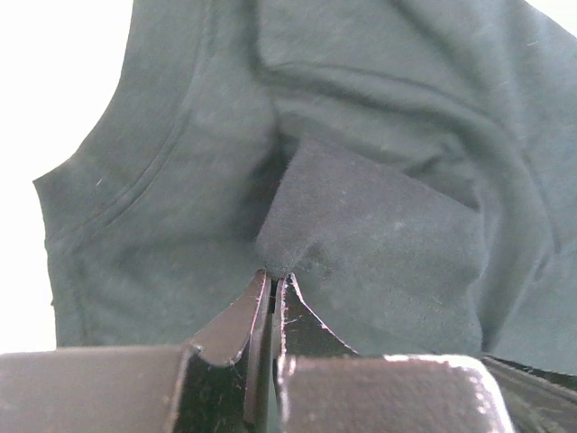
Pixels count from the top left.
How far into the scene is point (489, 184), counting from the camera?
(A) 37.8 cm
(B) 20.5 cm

(B)

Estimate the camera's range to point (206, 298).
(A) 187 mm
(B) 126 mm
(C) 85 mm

(A)

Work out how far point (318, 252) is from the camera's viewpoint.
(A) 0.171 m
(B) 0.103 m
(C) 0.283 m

(A)

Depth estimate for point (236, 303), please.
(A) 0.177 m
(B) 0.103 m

(B)

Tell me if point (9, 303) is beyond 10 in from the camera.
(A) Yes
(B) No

(B)

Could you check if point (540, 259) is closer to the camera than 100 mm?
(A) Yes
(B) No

(B)

